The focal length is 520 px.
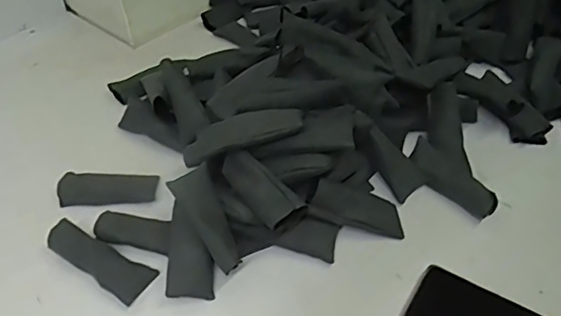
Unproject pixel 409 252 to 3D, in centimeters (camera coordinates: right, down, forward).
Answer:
(12.5, 9.2, 51.0)

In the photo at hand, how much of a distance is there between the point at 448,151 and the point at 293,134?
193 mm

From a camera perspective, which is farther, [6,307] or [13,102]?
[13,102]

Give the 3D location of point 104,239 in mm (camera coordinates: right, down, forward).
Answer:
(-168, 78, 503)

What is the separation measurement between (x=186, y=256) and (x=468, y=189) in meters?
0.29

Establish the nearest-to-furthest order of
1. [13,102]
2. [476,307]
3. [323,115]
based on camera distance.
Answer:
[476,307] → [323,115] → [13,102]

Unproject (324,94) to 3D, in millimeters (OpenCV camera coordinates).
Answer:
(42, -60, 493)

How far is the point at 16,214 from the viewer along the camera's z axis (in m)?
0.54

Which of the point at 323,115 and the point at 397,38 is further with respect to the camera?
the point at 397,38

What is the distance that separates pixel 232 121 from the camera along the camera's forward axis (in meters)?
0.52

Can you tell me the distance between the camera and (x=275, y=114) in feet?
1.62

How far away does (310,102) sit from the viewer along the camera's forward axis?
48.9cm

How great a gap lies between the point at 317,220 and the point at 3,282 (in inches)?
11.71

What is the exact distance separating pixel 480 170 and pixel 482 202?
0.188ft

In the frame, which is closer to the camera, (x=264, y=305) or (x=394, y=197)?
(x=264, y=305)

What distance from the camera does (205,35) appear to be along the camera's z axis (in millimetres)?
773

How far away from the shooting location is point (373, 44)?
646 millimetres

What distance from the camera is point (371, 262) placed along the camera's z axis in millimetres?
498

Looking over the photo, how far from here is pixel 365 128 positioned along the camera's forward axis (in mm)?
540

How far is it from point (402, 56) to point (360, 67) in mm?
111

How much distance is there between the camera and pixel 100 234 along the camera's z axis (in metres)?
0.51

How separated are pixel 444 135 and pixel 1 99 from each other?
0.54m

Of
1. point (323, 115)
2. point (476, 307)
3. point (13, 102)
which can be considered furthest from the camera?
point (13, 102)
